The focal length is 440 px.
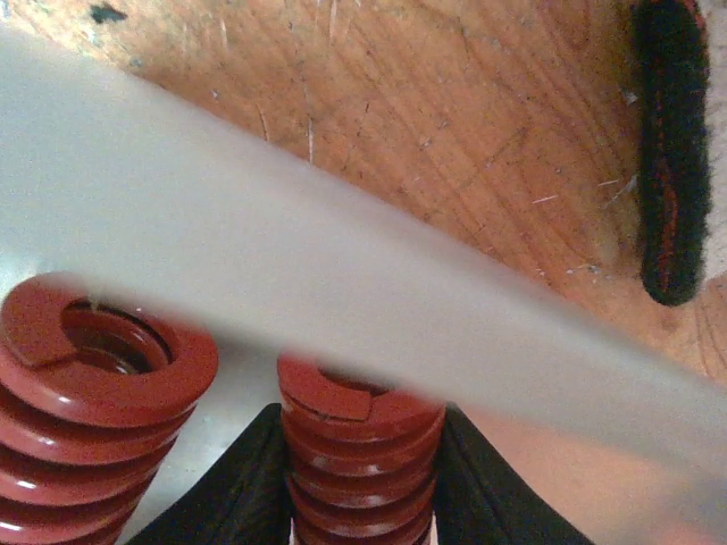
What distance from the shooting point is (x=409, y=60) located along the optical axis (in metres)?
0.076

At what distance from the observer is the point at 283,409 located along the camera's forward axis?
0.079 metres

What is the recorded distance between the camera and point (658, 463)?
15.0 centimetres

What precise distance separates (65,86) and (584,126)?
93 mm

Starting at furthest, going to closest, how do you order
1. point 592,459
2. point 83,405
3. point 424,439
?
point 592,459
point 424,439
point 83,405

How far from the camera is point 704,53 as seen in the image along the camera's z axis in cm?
7.6

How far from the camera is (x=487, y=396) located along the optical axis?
11.3cm

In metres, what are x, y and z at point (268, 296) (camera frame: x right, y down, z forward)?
(-0.018, 0.005, 0.086)

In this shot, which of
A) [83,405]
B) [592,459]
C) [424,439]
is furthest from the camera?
[592,459]

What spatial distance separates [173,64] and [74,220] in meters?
0.031

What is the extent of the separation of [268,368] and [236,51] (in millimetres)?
60

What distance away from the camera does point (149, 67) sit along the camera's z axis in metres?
0.067

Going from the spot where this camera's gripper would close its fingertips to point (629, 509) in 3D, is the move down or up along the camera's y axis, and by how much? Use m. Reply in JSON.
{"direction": "down", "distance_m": 0.054}

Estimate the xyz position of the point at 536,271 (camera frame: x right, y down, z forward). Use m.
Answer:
(0.041, 0.000, 0.101)

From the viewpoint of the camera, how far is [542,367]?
11.3 cm

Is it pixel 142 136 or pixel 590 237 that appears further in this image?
pixel 590 237

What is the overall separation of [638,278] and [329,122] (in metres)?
0.087

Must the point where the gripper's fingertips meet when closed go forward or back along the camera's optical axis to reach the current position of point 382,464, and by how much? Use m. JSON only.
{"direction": "back", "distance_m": 0.026}

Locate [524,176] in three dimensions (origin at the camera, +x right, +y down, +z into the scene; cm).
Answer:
(3.4, -1.9, 9.0)

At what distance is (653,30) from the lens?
78mm

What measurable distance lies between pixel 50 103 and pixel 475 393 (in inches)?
4.13

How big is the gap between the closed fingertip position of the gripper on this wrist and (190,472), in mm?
42

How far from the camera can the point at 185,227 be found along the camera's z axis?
0.077 metres

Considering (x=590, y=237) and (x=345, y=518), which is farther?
(x=590, y=237)

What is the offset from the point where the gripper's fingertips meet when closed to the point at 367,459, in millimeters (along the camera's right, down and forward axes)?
(0, -3, -26)

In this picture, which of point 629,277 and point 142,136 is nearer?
point 142,136
